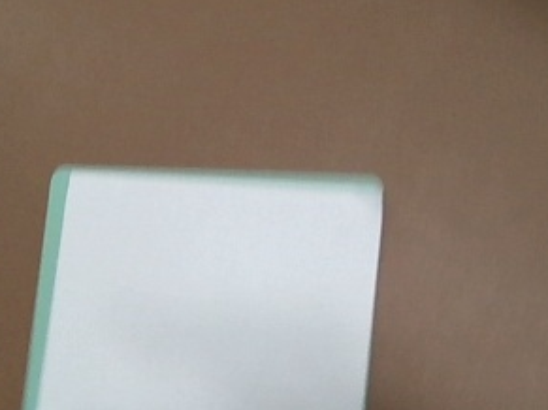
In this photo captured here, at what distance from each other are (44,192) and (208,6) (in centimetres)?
16.7

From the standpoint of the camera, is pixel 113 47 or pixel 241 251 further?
pixel 113 47

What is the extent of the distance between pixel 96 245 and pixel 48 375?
0.091m

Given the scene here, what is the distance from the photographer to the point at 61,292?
476mm

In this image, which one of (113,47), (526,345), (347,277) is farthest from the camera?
(113,47)

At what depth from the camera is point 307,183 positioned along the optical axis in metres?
0.455

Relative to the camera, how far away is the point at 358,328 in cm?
42.9

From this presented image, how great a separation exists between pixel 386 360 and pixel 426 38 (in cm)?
19.7

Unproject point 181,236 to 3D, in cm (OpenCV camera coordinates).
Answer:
(-5.9, 2.0, 46.6)

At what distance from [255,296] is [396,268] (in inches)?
3.43

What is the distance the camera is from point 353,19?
47.2cm

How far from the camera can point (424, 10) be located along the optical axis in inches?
18.24

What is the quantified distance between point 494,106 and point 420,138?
0.151 feet

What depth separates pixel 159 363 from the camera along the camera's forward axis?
17.76 inches

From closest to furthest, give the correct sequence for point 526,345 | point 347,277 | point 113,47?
1. point 526,345
2. point 347,277
3. point 113,47

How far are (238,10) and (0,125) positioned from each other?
0.604 ft

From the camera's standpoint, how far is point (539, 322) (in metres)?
0.410

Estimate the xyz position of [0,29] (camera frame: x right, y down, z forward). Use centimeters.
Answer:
(-19.7, -12.6, 52.9)

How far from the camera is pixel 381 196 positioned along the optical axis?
443 mm

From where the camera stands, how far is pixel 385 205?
44.3cm

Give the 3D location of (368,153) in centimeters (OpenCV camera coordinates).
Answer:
(5.7, -3.1, 45.2)

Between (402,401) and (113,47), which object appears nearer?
(402,401)

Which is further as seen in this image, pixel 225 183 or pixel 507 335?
pixel 225 183
